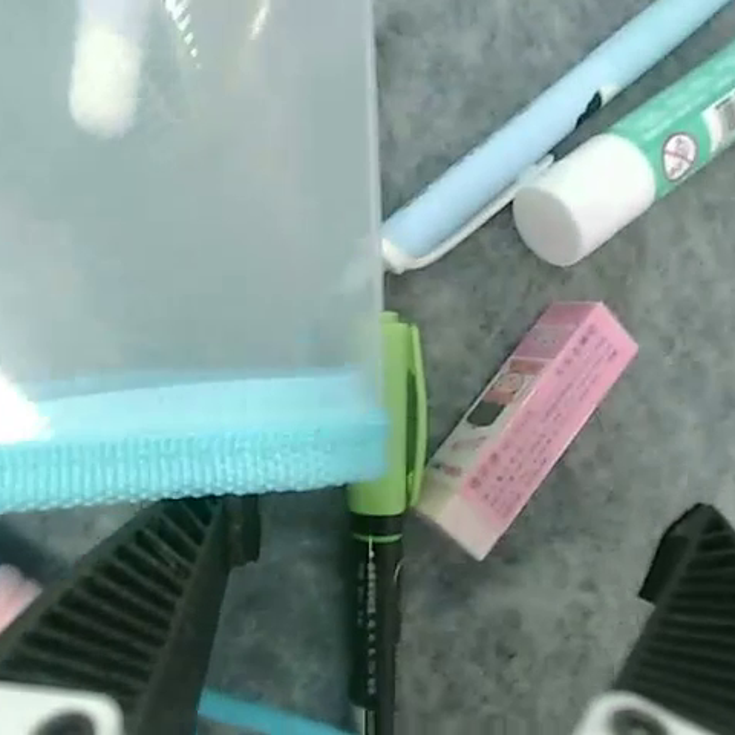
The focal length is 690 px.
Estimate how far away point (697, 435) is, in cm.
16.9
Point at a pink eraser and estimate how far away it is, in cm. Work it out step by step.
Pixel: (484, 473)
Endpoints: (443, 527), (608, 312)
Apparent size = √((608 - 443)² + (527 - 312)²) = 271 px
Real size ≈ 5.6 cm
Distance = focal length × real size / apparent size = 690 × 5.6 / 271 = 14.3 cm
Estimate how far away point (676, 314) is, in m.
0.165
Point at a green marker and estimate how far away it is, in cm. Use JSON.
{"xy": [378, 504], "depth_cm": 13.4}
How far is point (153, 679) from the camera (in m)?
0.082
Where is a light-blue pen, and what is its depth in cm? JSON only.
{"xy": [481, 184], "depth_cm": 14.2}
